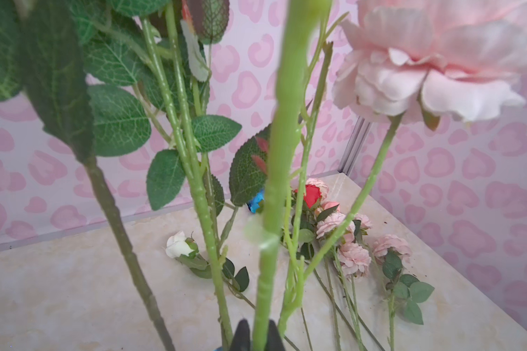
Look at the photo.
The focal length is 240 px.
* **fingertip distance (the single flower near [177, 245]):** 0.378 m
